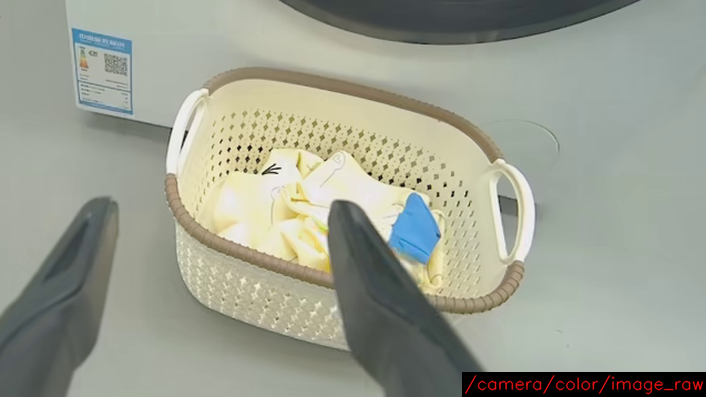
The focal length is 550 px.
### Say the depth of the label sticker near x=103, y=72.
0.540m

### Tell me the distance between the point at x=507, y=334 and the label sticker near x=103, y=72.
0.493m

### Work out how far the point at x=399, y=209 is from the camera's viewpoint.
0.567m

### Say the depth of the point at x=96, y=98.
0.568m

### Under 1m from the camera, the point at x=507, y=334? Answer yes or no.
Yes

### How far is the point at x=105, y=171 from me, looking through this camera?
0.567m

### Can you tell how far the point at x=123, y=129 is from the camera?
0.613m

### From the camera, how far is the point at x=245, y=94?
0.536m

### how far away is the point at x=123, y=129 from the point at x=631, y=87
0.525m

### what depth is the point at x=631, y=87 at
0.558m

